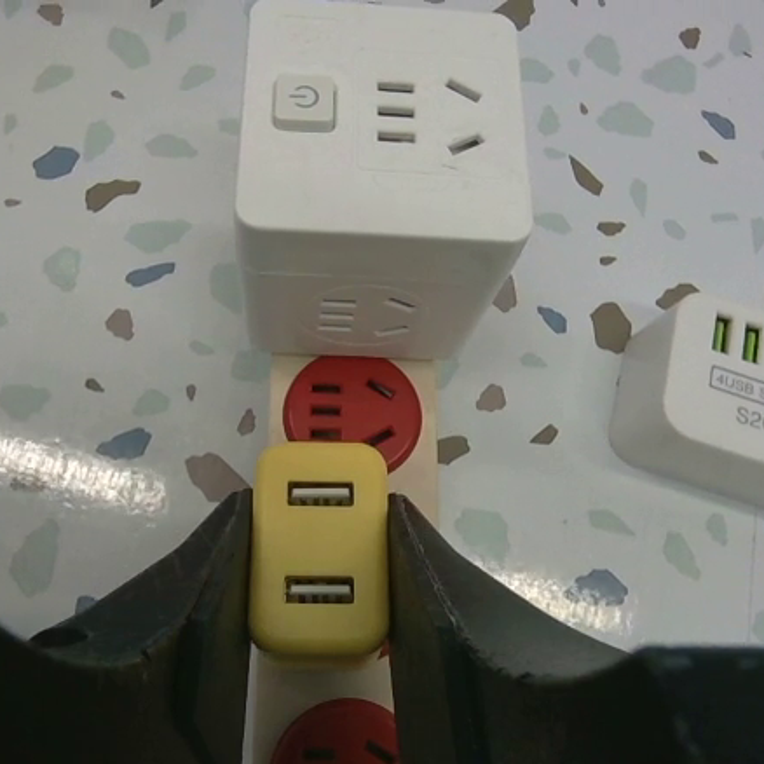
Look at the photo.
(1) How broad is the yellow plug? Use inches.
Solution: 1.0 inches.
(2) Find the depth of the yellow plug. Use inches.
Solution: 5.1 inches.
